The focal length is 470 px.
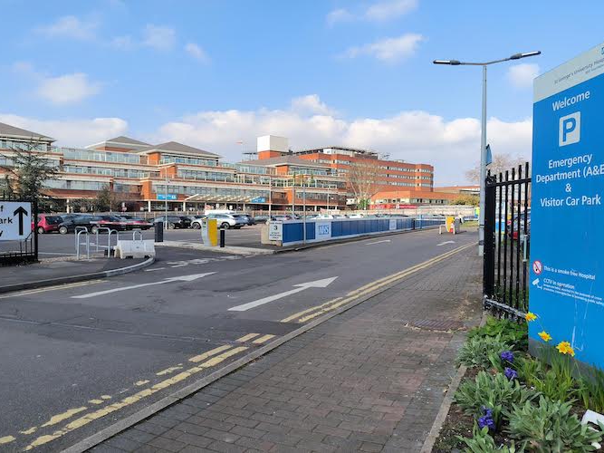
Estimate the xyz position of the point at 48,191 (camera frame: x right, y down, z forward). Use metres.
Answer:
(-40.20, -5.51, 73.79)

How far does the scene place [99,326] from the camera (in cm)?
743

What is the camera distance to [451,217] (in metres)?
41.9

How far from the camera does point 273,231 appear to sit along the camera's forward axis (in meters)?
24.3

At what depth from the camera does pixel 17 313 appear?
838cm

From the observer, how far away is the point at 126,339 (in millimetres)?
6680

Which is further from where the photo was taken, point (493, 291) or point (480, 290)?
point (480, 290)

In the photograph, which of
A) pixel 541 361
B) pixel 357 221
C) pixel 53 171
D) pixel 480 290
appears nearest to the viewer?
pixel 541 361

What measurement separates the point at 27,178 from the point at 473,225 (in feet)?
186

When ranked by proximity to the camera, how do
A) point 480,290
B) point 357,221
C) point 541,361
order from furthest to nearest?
point 357,221
point 480,290
point 541,361

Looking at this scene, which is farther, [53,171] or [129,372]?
[53,171]

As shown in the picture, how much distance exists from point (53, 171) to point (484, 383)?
2714 inches

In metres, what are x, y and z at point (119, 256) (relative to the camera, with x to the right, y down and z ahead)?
(-6.88, 1.15, 17.69)

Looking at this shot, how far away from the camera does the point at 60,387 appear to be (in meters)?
4.81

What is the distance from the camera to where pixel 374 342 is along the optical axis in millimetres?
6435

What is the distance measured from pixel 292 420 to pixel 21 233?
565 inches

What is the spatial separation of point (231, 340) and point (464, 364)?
10.4 ft

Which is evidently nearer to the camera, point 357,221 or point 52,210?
point 357,221

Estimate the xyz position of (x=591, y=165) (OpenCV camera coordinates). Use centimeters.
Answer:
(241, -51, 405)

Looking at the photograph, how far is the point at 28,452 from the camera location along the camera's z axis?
11.5 feet

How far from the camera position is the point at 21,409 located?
13.9ft

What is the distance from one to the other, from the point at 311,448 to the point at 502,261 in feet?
48.3

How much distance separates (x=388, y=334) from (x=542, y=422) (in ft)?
12.0
